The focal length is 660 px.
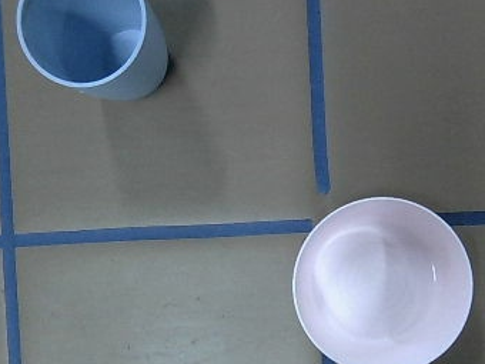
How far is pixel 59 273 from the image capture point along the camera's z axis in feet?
1.67

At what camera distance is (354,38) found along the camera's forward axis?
488 millimetres

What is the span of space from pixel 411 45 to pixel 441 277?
0.557ft

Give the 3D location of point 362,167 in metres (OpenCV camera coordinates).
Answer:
(0.089, -0.011, 0.483)

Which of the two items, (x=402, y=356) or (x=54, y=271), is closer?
(x=402, y=356)

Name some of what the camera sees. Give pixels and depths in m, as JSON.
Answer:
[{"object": "pale pink bowl", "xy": [381, 286], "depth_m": 0.473}]

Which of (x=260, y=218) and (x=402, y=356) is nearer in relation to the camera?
(x=402, y=356)

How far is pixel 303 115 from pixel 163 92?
4.18 inches

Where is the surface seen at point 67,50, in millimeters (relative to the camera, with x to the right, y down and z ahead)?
(-120, -90, 473)

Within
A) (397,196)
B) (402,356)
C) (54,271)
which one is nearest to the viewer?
(402,356)

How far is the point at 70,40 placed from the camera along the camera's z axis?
476 millimetres

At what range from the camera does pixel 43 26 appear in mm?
444

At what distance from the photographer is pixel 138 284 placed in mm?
500

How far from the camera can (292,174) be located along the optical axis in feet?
1.60

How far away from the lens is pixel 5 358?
1.675ft

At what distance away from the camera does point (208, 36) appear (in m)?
0.50

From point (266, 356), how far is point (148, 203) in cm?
14.4

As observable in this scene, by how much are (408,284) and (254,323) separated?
11.7cm
